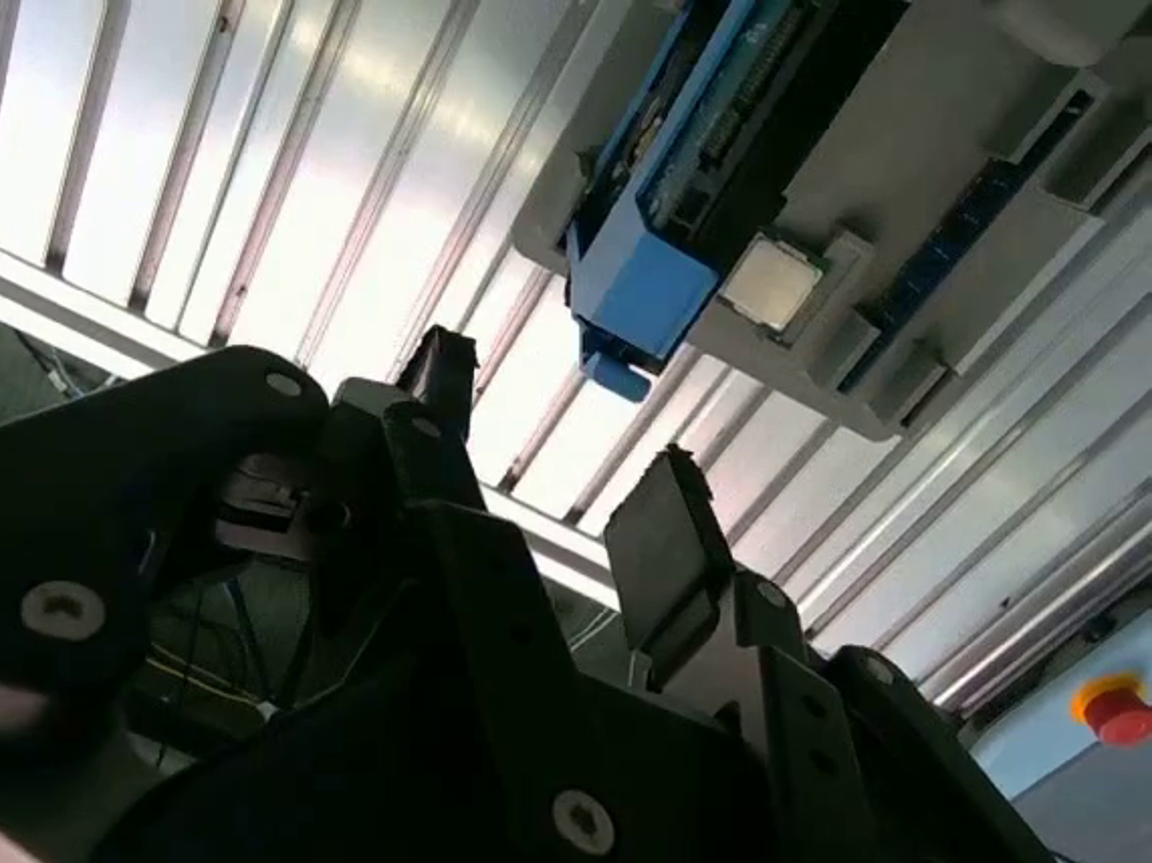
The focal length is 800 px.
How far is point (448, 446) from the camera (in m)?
0.111
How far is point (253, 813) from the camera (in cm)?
6.0
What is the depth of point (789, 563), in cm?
43.8
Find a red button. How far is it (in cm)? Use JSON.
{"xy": [1118, 716], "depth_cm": 41.4}
